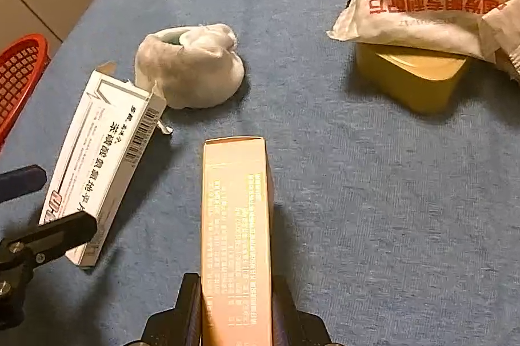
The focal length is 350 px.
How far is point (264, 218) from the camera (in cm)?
11.6
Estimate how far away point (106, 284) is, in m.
0.19
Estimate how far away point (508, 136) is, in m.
0.15
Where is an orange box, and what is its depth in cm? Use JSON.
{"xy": [237, 256], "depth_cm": 11.3}
